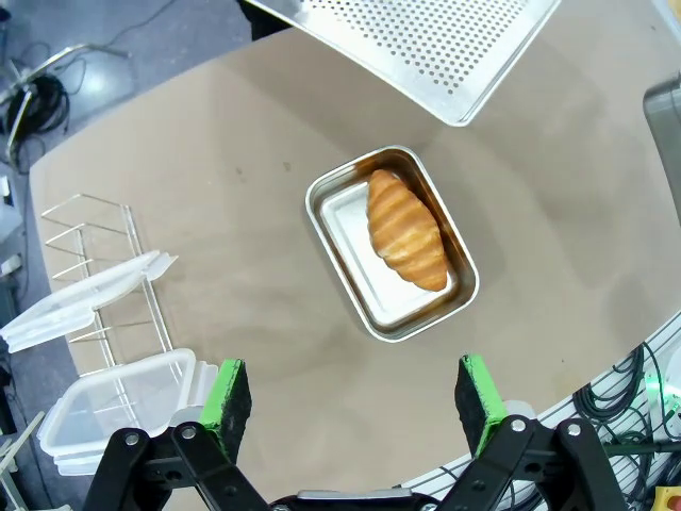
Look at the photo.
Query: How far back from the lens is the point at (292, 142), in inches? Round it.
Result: 17
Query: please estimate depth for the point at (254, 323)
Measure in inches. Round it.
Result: 17
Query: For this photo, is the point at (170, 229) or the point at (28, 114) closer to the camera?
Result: point at (170, 229)
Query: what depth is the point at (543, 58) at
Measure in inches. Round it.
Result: 18
